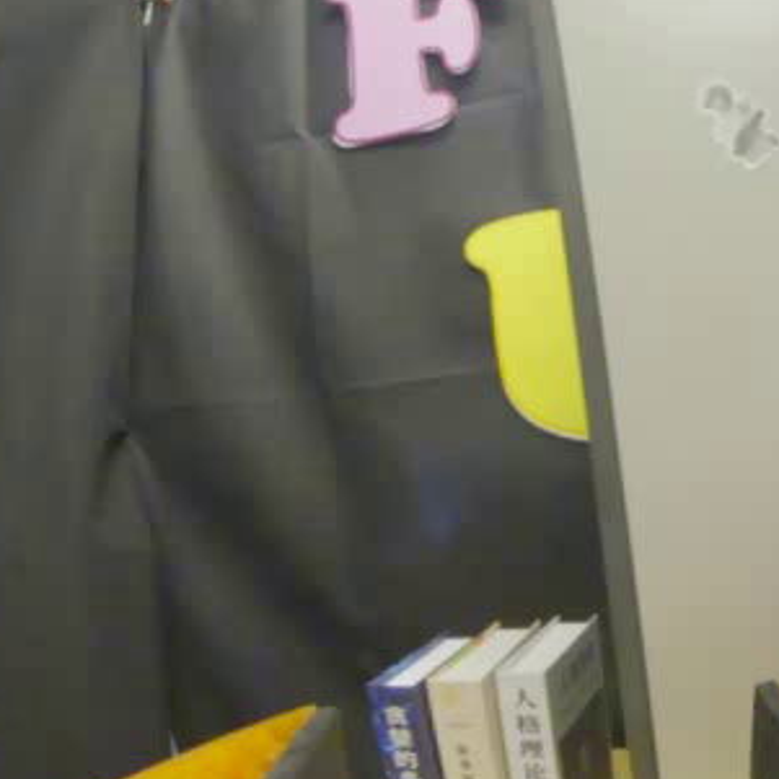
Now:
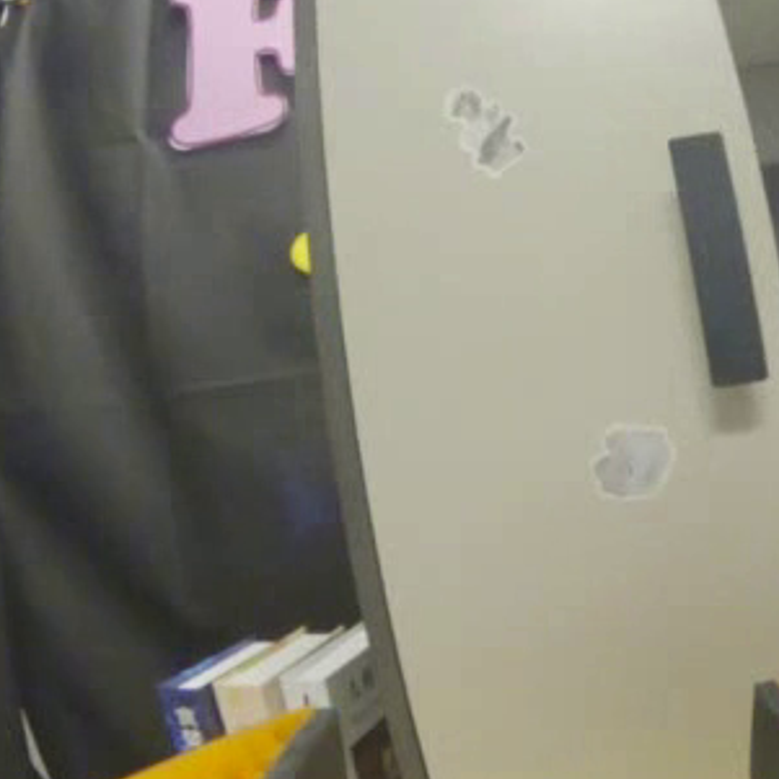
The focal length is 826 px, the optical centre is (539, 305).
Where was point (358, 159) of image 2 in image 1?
[608, 149]
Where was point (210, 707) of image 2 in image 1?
[421, 705]
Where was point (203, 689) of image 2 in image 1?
[414, 687]
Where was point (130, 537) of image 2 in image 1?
[291, 532]
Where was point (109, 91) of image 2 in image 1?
[268, 88]
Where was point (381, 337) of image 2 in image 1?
[640, 325]
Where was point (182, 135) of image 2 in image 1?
[347, 132]
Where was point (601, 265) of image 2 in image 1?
out of view
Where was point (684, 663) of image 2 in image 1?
out of view
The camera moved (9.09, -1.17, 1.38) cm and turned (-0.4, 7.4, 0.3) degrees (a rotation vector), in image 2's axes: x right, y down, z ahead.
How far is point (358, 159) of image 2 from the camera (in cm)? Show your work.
Same point in image 1: (608, 149)
Lens distortion: too large to triangulate
Depth by eye: about 50.2 cm
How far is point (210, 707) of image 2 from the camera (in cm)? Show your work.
Same point in image 1: (421, 705)
Lens distortion: too large to triangulate
Depth by eye: about 53.0 cm
